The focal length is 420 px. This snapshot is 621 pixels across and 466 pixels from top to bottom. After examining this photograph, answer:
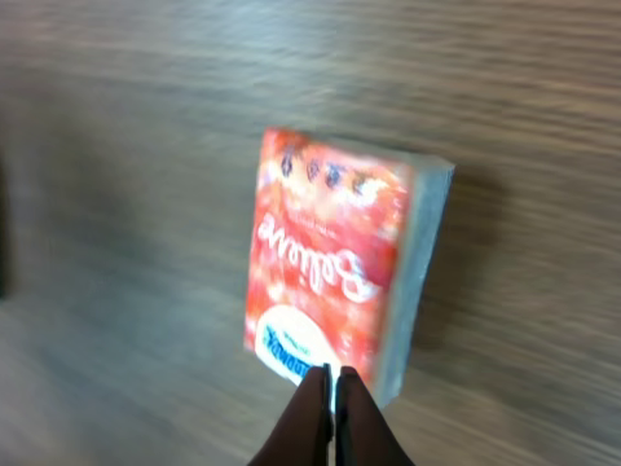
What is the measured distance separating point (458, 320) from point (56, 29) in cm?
20.6

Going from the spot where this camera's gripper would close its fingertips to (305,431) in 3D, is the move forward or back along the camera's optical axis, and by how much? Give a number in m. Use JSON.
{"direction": "back", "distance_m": 0.031}

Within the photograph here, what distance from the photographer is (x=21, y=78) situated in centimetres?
20.6

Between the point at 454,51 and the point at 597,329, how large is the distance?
0.089m

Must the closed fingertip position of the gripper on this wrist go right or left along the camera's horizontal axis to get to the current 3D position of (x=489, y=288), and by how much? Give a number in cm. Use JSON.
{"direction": "right", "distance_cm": 5.0}

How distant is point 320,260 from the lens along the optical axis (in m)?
0.116

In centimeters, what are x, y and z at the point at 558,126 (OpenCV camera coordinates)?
(6.7, -2.9, 10.9)

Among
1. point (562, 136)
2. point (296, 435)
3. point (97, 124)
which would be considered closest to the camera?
point (296, 435)

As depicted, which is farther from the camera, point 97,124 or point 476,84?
point 97,124

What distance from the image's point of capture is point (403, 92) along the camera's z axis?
126mm

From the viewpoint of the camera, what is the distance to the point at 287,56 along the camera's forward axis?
0.463ft

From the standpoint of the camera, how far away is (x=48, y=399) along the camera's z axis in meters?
0.254

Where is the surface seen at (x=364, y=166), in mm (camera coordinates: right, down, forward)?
(13, -17, 104)

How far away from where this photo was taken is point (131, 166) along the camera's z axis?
0.184 m

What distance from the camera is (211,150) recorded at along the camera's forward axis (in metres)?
0.163

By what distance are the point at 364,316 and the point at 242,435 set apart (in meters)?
0.109

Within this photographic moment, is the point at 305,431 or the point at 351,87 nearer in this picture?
the point at 305,431

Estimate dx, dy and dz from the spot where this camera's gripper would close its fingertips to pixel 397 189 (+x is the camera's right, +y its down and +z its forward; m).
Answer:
(0.016, -0.045, 0.006)

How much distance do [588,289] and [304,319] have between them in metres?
0.080

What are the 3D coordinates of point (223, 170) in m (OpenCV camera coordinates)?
(-0.033, -0.024, 0.162)

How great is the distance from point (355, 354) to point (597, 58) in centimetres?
10.0

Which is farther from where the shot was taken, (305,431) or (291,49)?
(291,49)

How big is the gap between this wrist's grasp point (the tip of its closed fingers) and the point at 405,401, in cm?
6.4

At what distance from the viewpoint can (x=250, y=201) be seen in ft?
0.521

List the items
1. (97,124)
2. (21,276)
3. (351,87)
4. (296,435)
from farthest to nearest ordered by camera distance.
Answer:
(21,276), (97,124), (351,87), (296,435)

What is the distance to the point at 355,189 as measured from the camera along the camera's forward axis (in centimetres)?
10.6

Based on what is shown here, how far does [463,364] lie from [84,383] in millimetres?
202
